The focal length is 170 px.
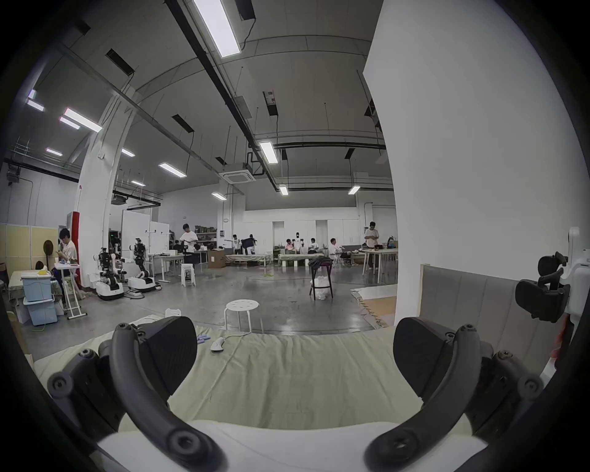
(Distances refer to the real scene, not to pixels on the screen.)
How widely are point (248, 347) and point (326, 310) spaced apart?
196.4cm

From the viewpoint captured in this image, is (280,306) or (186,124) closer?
(280,306)

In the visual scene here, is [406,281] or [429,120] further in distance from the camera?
[406,281]

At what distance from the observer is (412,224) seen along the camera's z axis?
1150 millimetres

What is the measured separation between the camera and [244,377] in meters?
0.541

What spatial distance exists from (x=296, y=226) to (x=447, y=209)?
24.805 ft

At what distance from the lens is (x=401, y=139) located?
3.700ft

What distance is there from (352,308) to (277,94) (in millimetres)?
5885

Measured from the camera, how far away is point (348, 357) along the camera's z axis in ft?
2.225

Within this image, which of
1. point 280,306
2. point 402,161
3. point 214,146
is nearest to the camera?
point 402,161

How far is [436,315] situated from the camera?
71.2 cm

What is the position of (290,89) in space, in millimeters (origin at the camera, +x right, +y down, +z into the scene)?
(-148, -4356, 3970)

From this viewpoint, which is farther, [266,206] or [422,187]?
[266,206]

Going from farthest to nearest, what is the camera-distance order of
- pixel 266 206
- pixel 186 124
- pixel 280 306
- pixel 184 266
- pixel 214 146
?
pixel 266 206
pixel 214 146
pixel 186 124
pixel 184 266
pixel 280 306

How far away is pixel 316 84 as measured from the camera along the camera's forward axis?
3.736 m

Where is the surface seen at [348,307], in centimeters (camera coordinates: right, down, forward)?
(83.4, 112.7, 254.3)

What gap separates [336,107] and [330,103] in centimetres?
26.9

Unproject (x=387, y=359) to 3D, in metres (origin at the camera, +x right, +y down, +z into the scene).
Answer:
(0.422, 0.566, 0.598)

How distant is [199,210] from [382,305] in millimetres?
9500

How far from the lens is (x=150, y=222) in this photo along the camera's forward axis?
168.29 inches

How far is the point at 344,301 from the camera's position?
2841mm

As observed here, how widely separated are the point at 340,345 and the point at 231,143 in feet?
26.493

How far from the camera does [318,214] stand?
828.7 cm
